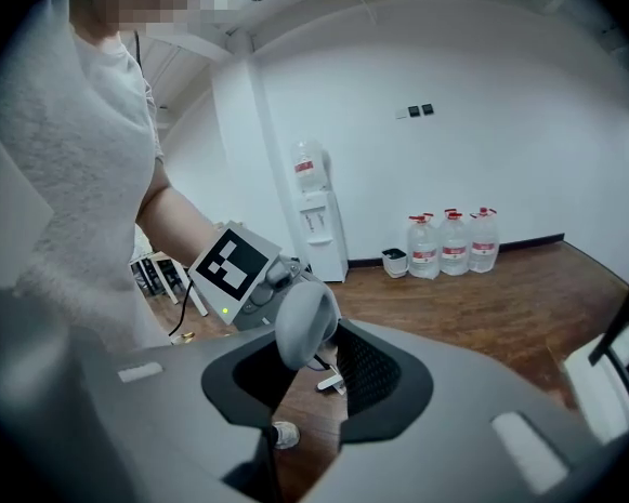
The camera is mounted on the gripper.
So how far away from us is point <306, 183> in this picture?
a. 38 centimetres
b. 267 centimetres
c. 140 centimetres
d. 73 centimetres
c
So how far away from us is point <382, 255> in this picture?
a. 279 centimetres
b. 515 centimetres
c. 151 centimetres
c
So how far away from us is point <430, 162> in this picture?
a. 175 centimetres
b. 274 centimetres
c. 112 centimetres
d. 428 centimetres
c
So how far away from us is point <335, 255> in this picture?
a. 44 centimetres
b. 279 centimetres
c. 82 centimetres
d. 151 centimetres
d
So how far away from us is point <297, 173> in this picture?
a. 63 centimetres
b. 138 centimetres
b
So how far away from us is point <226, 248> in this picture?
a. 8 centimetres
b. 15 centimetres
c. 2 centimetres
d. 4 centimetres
b
